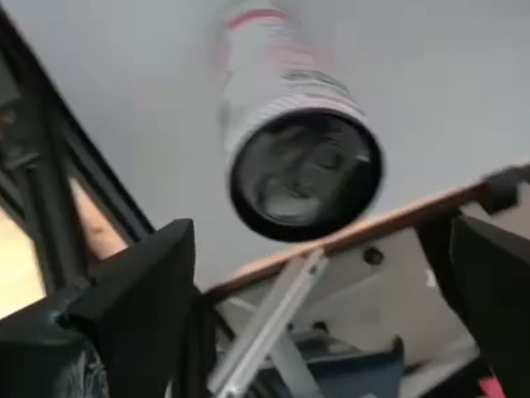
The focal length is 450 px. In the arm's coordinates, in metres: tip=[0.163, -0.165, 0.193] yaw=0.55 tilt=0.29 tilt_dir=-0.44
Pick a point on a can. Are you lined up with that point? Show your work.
Can: at (303, 156)
Going straight down, the gripper lands at: (281, 144)
Offset right in the image ≈ 0.008 m
Offset up in the image ≈ -0.005 m
Image right, in the arm's axes = (cos(yaw), sin(yaw)) = (cos(0.55), sin(0.55)) = (0.853, 0.523)
Image up, in the arm's axes = (-sin(yaw), cos(yaw)) = (-0.523, 0.853)
Move = offset right × image right + offset up × image up = 0.008 × (0.853, 0.523) + (-0.005) × (-0.523, 0.853) = (0.009, 0.000) m
Target = tip + move = (0.163, -0.165) + (0.009, 0.000) = (0.172, -0.165) m
Distance to move = √(0.009² + 0.000²) = 0.009 m
Lined up (within 0.02 m)? 0.009 < 0.02, so yes
